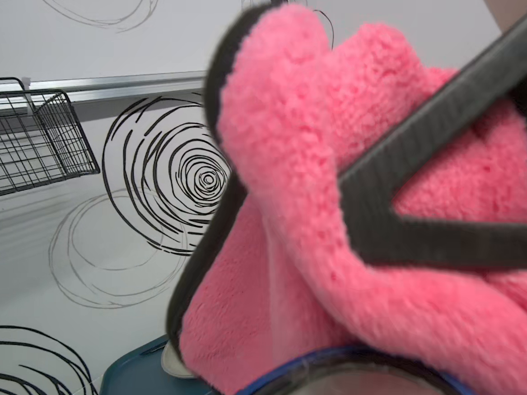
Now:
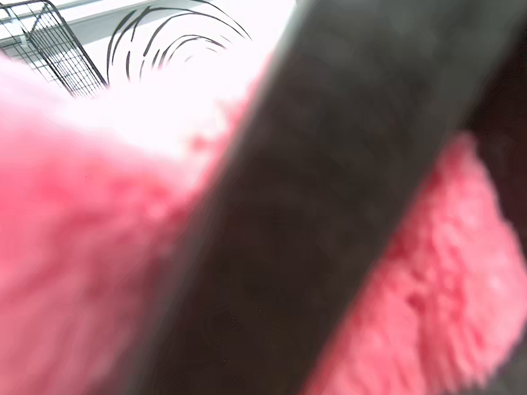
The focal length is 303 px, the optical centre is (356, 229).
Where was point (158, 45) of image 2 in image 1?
[161, 128]
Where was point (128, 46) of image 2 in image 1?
[132, 126]
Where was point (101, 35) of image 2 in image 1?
[106, 115]
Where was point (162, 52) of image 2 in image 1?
[163, 134]
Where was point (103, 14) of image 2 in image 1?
[112, 99]
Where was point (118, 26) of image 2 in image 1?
[127, 109]
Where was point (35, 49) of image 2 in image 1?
[37, 121]
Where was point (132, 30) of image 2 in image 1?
[139, 113]
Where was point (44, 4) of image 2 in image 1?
[59, 87]
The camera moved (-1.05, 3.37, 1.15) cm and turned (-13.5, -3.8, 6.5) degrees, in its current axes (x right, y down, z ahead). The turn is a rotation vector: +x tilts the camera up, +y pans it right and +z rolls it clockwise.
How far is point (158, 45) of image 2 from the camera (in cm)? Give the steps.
Match in image 1: (161, 128)
Lens distortion: small, but non-square pixels can throw off triangulation
Depth by eye ≈ 53.0 cm
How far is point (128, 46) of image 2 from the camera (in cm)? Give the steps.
Match in image 1: (132, 126)
Lens distortion: small, but non-square pixels can throw off triangulation
Depth by eye ≈ 49.9 cm
